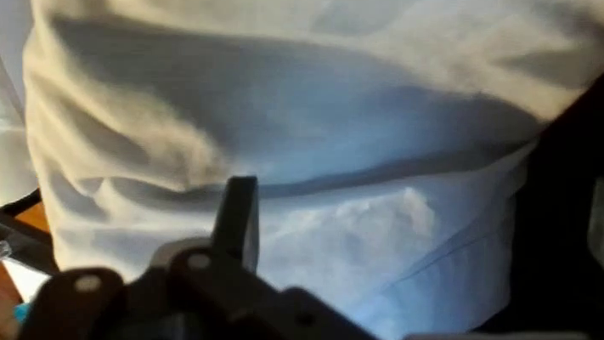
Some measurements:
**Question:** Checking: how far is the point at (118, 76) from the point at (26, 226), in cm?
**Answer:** Estimated: 270.7 centimetres.

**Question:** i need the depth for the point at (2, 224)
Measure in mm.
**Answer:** It's 2712 millimetres away.

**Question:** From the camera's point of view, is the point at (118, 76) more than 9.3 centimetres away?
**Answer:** Yep

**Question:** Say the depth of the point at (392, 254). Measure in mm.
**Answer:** About 219 millimetres from the camera.

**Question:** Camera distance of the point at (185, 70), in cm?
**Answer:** The point at (185, 70) sits about 18.1 centimetres away.

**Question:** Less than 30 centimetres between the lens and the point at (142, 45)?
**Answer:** Yep

